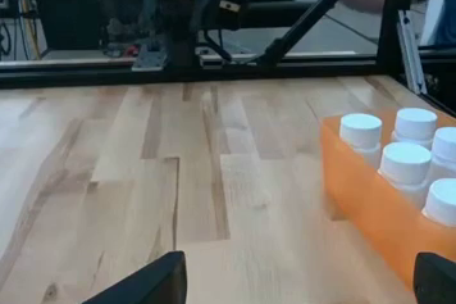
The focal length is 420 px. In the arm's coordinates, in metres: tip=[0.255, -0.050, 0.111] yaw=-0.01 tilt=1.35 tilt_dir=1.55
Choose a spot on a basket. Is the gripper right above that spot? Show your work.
Basket: at (404, 226)
Spot straight below the gripper: below the image
Gap right in the image ≈ 0.088 m
Gap up in the image ≈ 0.148 m
Image right, in the arm's axes = (cos(yaw), sin(yaw)) = (cos(-0.01), sin(-0.01)) = (1.000, -0.010)
Image up, in the arm's axes = (-sin(yaw), cos(yaw)) = (0.010, 1.000)
Move = gap right × image right + gap up × image up = 0.088 × (1.000, -0.010) + 0.148 × (0.010, 1.000) = (0.089, 0.147) m
Target = tip + move = (0.255, -0.050) + (0.089, 0.147) = (0.344, 0.097) m
Length of the move = √(0.089² + 0.147²) = 0.172 m
Lined up (within 0.02 m)? 0.172 ≥ 0.02, so no
